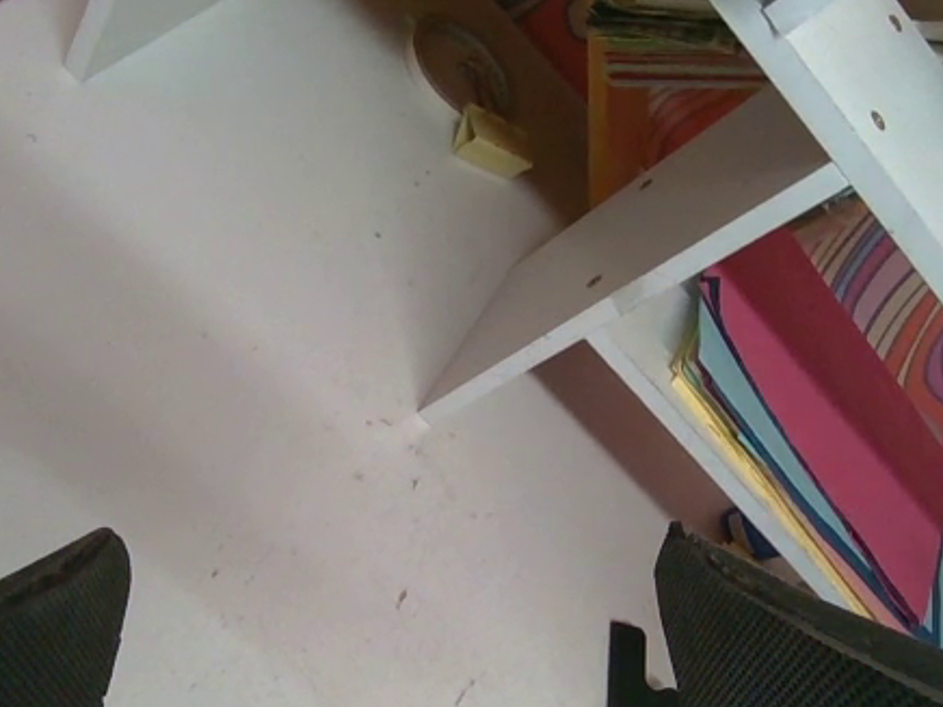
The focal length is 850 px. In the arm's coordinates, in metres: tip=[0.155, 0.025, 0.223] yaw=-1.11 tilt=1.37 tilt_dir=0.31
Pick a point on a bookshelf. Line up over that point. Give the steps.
Bookshelf: pixel (864, 111)
Going straight down, the gripper lands at: (55, 700)
Gap right in the image ≈ 0.172 m
Gap up in the image ≈ 0.179 m
Image right, in the arm's axes = (cos(yaw), sin(yaw)) = (cos(-1.11), sin(-1.11)) = (0.445, -0.896)
Image up, in the arm's axes = (-sin(yaw), cos(yaw)) = (0.896, 0.445)
Move = gap right * image right + gap up * image up = 0.172 * (0.445, -0.896) + 0.179 * (0.896, 0.445) = (0.237, -0.074) m
Goal = tip + move = (0.155, 0.025) + (0.237, -0.074) = (0.392, -0.049) m
Length of the move = sqrt(0.237^2 + (-0.074)^2) = 0.248 m
Lined up before moving (within 0.02 m)? 0.248 >= 0.02, so no
